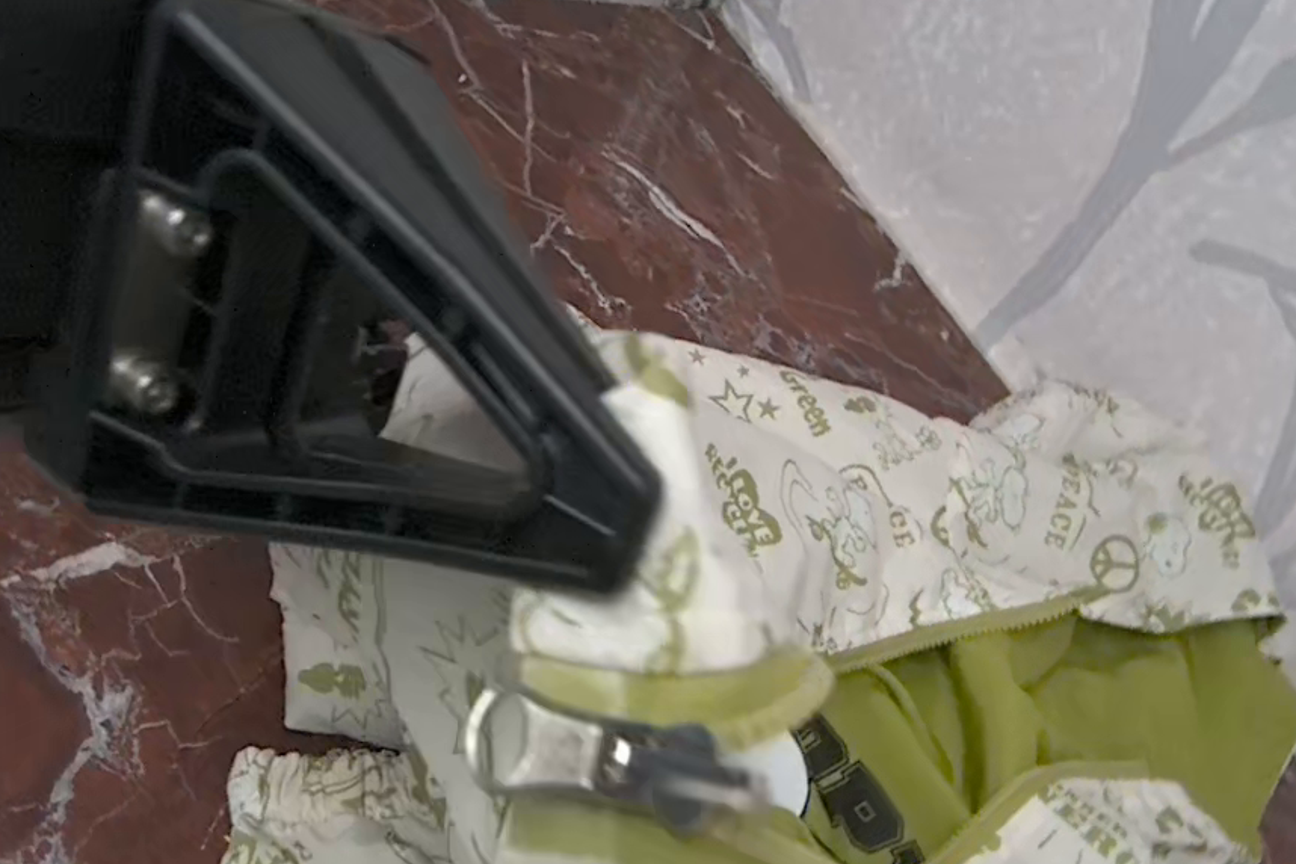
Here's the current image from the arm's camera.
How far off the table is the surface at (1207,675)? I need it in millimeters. approx. 22 millimetres
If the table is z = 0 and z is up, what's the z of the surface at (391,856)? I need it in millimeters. approx. 41 millimetres
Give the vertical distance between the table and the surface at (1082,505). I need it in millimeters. approx. 52 millimetres
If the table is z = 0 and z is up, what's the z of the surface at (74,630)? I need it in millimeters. approx. 0 millimetres
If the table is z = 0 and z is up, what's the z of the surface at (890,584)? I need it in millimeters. approx. 34 millimetres
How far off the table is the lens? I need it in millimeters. approx. 361 millimetres
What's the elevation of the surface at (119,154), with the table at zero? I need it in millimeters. approx. 274 millimetres
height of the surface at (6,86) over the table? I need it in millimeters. approx. 284 millimetres
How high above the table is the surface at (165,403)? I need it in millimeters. approx. 249 millimetres
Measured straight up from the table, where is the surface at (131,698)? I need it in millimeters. approx. 0 millimetres
